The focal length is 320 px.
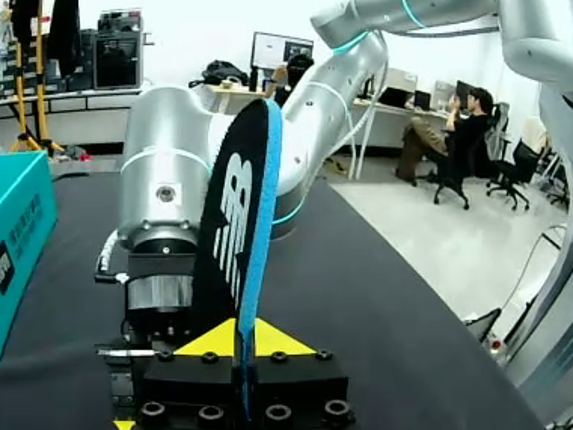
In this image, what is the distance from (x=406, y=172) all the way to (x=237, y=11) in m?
2.35

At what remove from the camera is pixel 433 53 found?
10.972ft

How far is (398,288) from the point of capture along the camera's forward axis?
1.664 ft

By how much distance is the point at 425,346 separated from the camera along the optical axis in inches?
15.67

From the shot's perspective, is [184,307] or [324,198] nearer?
[184,307]

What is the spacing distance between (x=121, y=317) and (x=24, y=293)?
0.16 meters

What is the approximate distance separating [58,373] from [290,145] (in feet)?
1.20

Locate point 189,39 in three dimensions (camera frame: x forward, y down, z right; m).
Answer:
(2.442, -1.565, -0.833)

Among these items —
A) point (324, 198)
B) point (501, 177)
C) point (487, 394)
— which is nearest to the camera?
point (487, 394)

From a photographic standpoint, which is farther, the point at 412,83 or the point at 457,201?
the point at 412,83

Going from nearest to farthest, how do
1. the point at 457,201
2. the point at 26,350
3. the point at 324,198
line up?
the point at 26,350 < the point at 324,198 < the point at 457,201

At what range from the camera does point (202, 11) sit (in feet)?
7.72

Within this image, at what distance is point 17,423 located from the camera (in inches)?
7.23

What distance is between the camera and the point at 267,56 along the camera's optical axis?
2683mm

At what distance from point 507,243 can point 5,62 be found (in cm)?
485.6

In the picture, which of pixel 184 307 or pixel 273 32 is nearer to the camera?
pixel 184 307

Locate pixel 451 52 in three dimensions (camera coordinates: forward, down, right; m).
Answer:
(3.407, -2.078, 2.257)

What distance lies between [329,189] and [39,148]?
214.9cm

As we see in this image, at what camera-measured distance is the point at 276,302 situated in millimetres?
444

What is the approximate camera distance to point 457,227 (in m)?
2.50

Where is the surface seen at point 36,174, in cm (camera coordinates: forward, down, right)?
(41.2, -6.5, -41.6)

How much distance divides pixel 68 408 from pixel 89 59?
2506 mm

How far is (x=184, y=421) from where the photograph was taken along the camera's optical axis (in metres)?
0.06
